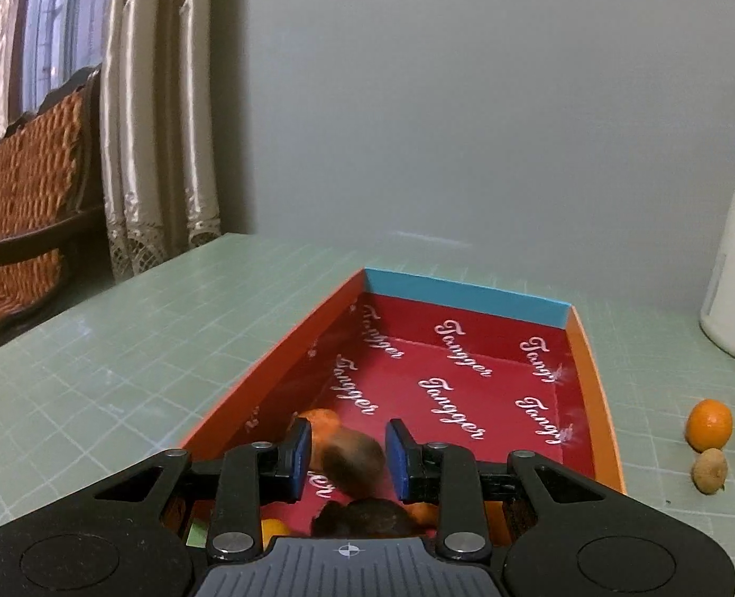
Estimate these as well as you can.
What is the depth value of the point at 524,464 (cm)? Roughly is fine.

9 cm.

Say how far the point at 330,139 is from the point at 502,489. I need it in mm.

568 mm.

